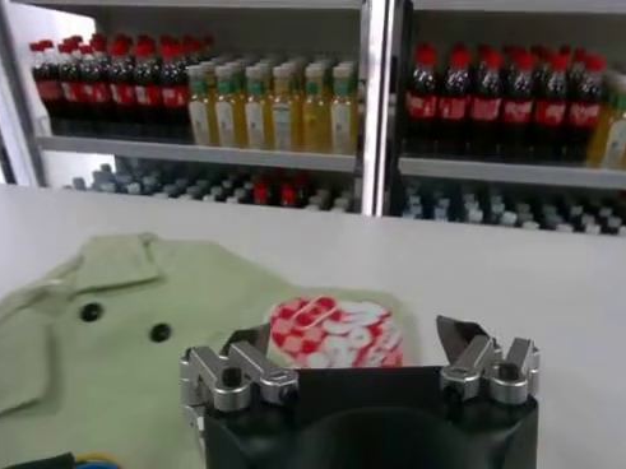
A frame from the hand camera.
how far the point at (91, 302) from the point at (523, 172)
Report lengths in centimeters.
~90.2 cm
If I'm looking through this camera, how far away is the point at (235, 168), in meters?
The point at (235, 168) sits about 1.378 m away.
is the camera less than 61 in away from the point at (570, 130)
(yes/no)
yes
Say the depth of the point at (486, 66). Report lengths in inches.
Around 35.8 in.
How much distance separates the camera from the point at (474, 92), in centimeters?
Its depth is about 93.9 cm.
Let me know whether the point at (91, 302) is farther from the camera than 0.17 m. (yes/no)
yes
